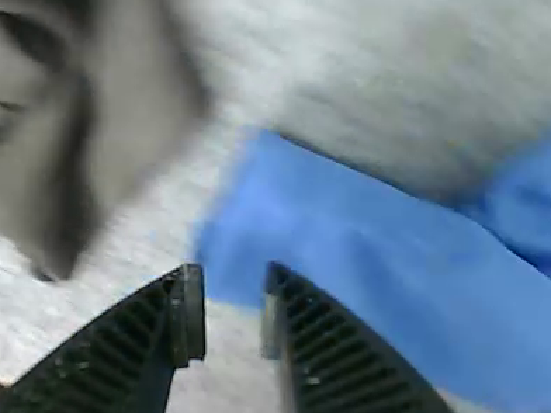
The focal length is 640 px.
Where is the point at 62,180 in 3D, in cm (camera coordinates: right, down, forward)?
(-6.0, -0.7, 17.5)

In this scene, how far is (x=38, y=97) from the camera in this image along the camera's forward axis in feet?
0.524

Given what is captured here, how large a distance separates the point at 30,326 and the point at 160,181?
0.080 m

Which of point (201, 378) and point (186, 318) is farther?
point (201, 378)

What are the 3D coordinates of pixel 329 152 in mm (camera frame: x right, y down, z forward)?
(14, -14, 168)

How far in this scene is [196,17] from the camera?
0.146 metres

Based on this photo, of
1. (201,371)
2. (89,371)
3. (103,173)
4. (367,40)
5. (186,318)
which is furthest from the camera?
(201,371)

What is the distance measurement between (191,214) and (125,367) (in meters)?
0.084

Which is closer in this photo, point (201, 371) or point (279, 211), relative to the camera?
point (279, 211)

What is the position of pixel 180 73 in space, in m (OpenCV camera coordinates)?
(-0.023, -0.033, 0.155)

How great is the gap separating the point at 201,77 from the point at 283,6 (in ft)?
0.088

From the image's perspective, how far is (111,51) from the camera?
15.2 cm

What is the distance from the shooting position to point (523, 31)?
14.7 cm

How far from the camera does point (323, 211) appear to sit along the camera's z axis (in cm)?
16.2

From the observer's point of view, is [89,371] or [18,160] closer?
[89,371]

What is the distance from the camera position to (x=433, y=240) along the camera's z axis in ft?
0.552

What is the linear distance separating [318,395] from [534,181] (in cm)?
10.0

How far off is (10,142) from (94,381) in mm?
95

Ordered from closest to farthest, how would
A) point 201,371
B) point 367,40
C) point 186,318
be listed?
point 186,318 < point 367,40 < point 201,371

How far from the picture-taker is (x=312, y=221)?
163mm

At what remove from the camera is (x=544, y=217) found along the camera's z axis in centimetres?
16.9

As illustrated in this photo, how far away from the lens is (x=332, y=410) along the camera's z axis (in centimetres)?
9.2

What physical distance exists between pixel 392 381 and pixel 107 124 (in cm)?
10.2
